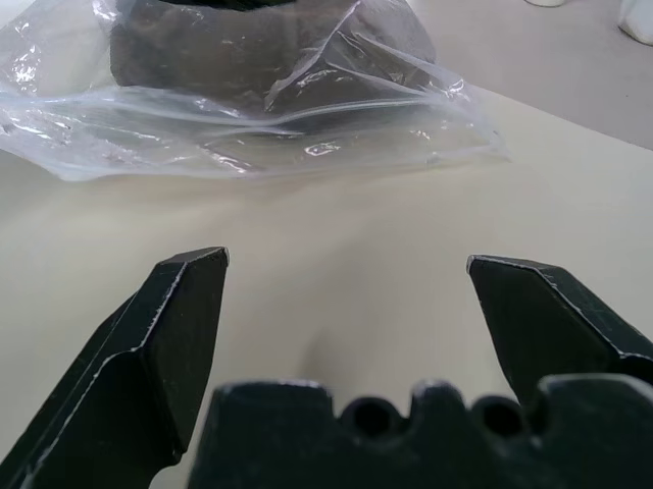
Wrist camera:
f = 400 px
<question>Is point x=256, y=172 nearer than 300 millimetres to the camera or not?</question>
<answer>yes</answer>
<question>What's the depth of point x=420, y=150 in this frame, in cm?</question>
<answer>20.3 centimetres, roughly.</answer>
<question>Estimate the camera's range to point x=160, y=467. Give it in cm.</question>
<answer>Roughly 6.5 centimetres.</answer>
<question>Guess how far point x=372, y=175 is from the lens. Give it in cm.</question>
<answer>Around 19.5 centimetres.</answer>
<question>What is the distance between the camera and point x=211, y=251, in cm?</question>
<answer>The depth is 9.1 centimetres.</answer>
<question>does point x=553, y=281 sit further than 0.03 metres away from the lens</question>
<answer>yes</answer>
